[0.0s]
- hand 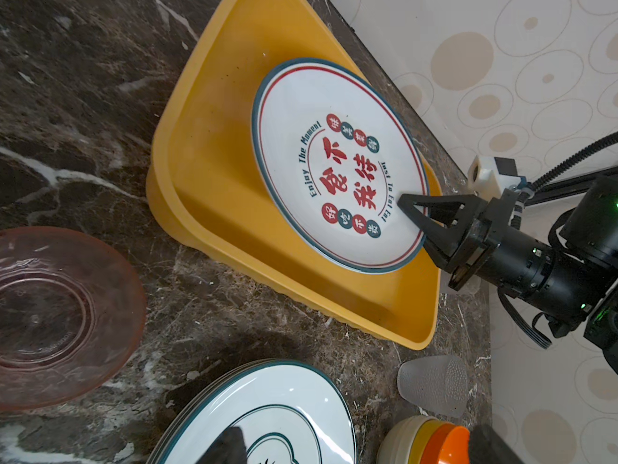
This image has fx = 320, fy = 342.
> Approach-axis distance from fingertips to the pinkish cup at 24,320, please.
9.5 centimetres
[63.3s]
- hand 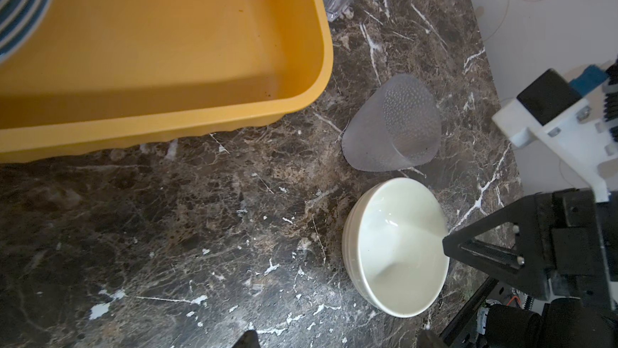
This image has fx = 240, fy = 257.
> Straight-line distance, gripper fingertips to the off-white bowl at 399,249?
19.0 centimetres
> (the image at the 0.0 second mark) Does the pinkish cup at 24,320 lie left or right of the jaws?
Left
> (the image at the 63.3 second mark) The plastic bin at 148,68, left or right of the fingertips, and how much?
13.7 centimetres left
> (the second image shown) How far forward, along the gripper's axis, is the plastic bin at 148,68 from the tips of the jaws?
14.0 centimetres
